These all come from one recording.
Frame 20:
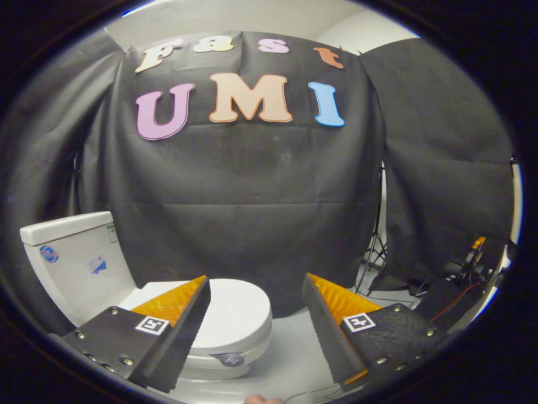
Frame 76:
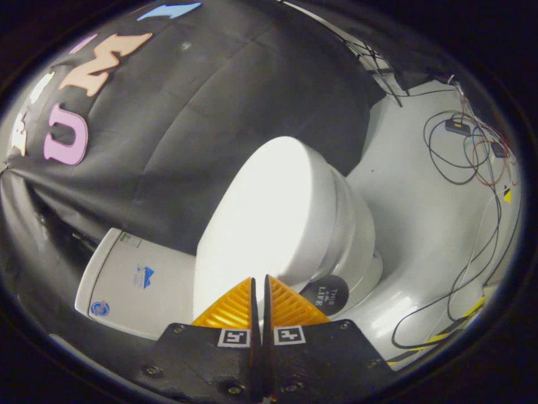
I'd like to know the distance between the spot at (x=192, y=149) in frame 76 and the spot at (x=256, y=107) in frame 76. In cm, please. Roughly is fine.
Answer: Approximately 26 centimeters.
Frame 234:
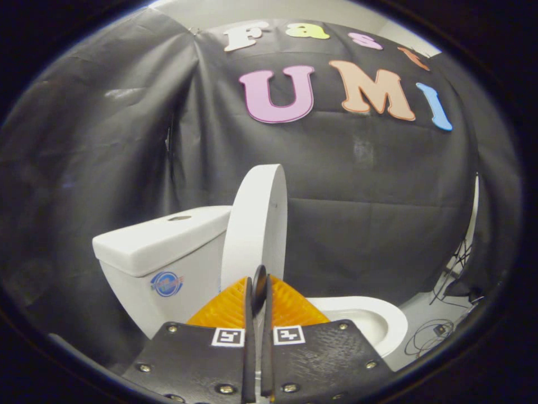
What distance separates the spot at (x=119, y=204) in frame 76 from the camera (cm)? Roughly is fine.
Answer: Close to 61 centimeters.
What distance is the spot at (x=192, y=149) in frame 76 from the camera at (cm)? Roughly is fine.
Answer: It's about 56 centimeters away.
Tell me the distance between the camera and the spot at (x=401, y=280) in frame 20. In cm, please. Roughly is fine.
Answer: I'd say 86 centimeters.
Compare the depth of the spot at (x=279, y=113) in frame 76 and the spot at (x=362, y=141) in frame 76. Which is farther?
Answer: The spot at (x=362, y=141) in frame 76 is further away.
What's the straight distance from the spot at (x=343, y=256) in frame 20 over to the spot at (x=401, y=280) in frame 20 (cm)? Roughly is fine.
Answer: The distance is about 56 centimeters.
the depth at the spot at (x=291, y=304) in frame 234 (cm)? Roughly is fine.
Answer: It's roughly 10 centimeters from the lens.
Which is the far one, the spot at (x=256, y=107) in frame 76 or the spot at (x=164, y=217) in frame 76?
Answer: The spot at (x=164, y=217) in frame 76 sits farther back.
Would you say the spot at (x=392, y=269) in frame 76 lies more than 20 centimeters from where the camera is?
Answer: Yes
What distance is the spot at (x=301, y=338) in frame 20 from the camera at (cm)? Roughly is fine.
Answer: Around 58 centimeters.
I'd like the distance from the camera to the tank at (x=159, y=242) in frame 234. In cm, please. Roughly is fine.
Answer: It's 18 centimeters away.
